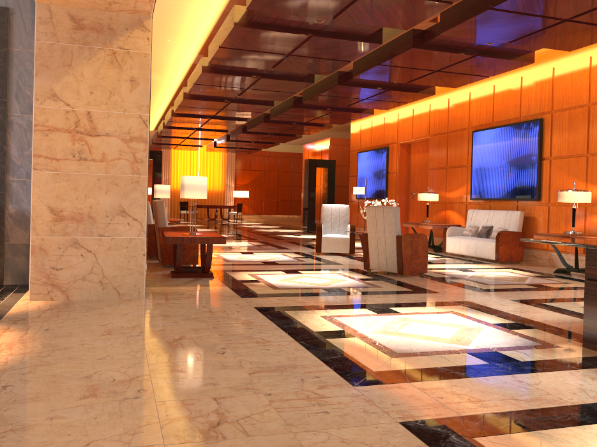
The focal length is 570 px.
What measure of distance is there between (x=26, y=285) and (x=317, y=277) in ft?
11.4

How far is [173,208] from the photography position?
96.1 ft

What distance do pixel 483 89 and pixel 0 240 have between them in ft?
30.8

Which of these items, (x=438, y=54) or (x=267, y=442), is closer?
(x=267, y=442)

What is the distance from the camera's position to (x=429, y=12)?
6674 millimetres

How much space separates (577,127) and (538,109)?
1002mm

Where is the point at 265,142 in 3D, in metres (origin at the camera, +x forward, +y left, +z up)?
(22.42, 1.32, 3.23)

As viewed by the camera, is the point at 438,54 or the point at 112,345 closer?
the point at 112,345

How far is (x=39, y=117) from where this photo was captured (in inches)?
202

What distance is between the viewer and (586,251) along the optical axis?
13.3 feet

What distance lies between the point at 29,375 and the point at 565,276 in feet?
24.9

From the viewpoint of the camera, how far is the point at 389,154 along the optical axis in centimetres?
1552

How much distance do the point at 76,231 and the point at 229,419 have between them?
11.0 feet

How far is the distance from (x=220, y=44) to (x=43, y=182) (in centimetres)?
407

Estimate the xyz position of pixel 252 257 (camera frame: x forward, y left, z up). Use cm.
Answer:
(989, 80, -59)

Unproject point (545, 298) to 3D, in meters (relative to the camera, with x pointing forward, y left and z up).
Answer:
(6.30, -2.72, -0.82)

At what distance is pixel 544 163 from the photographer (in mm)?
9933

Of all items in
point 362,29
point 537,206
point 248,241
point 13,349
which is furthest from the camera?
point 248,241

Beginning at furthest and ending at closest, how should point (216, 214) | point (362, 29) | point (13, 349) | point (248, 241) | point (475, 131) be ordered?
point (216, 214), point (248, 241), point (475, 131), point (362, 29), point (13, 349)

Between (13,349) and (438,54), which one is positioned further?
(438,54)

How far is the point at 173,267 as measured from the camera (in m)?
8.08

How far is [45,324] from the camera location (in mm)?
4265

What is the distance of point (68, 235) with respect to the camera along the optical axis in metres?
5.26
